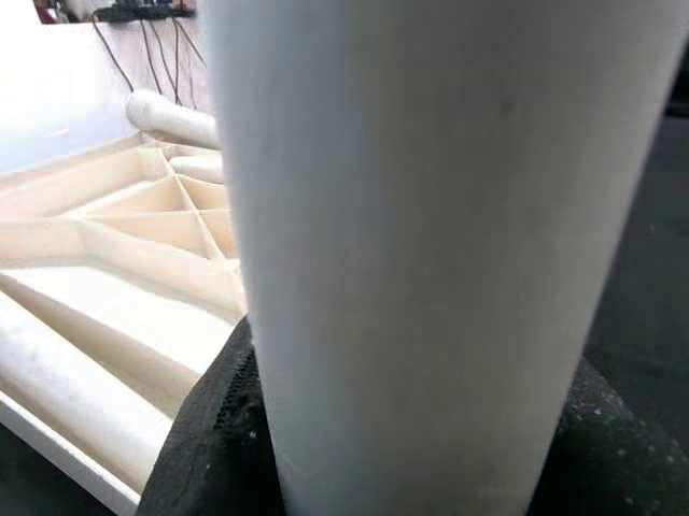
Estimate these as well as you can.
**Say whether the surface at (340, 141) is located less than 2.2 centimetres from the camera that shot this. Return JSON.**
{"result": false}

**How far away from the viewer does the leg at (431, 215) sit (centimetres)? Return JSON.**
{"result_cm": 4.3}

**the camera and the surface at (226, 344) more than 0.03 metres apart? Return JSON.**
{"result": true}

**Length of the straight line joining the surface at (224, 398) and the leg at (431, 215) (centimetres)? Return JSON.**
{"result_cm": 4.0}

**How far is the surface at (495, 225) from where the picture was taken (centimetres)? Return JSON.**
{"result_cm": 4.4}

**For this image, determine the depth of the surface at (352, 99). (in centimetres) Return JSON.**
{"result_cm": 4.0}

